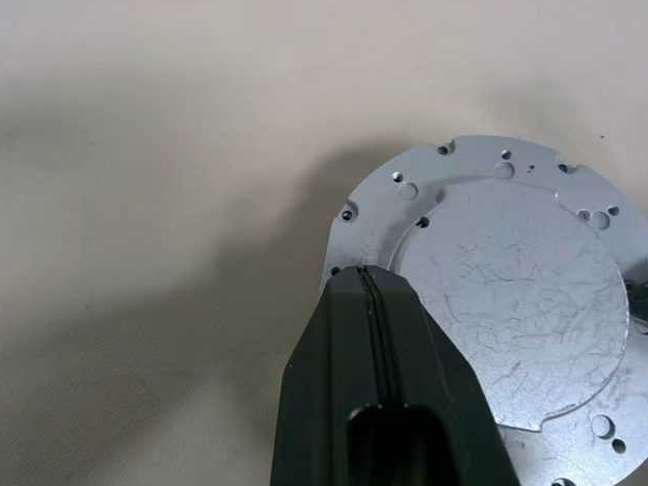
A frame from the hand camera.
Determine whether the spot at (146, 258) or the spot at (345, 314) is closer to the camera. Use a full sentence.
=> Of the spot at (345, 314) and the spot at (146, 258), the one nearer the lens is the spot at (345, 314).
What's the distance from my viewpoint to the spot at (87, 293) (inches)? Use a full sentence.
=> Relative to the camera, the spot at (87, 293) sits at a depth of 4.3 inches.
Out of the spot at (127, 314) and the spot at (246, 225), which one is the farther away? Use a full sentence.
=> Comparing the spot at (127, 314) with the spot at (246, 225), the object at greater depth is the spot at (246, 225).
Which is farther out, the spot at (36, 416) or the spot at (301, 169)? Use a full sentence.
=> Out of the spot at (36, 416) and the spot at (301, 169), the one further from the camera is the spot at (301, 169).
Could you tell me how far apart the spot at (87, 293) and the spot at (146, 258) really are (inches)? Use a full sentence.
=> The segment joining the spot at (87, 293) and the spot at (146, 258) has a length of 0.7 inches.
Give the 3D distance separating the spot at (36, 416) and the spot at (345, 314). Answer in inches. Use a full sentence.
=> The real-world distance between the spot at (36, 416) and the spot at (345, 314) is approximately 3.2 inches.
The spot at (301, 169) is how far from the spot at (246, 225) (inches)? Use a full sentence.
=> The distance separating the spot at (246, 225) and the spot at (301, 169) is roughly 1.2 inches.
